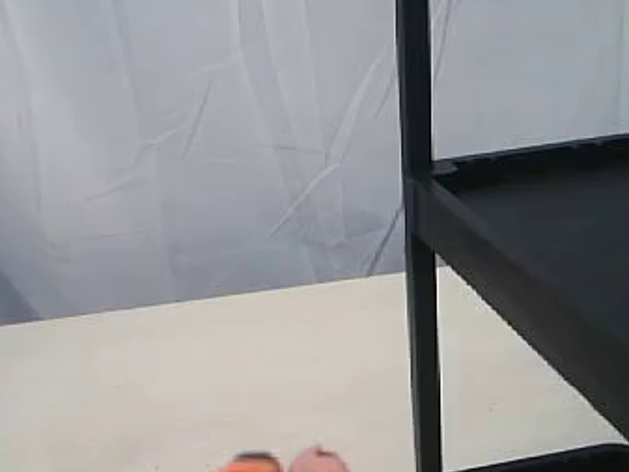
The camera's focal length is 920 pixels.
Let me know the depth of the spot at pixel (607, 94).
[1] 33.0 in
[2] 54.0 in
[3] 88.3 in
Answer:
[1]
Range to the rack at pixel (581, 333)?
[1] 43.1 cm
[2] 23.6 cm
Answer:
[2]
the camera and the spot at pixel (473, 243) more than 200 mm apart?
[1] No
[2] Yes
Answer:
[2]
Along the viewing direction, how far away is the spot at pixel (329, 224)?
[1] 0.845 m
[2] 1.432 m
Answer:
[1]
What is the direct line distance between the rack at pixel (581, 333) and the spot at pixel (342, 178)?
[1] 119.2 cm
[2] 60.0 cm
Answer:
[2]
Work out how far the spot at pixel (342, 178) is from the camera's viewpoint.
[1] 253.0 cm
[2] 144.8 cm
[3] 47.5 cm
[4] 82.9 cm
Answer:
[4]
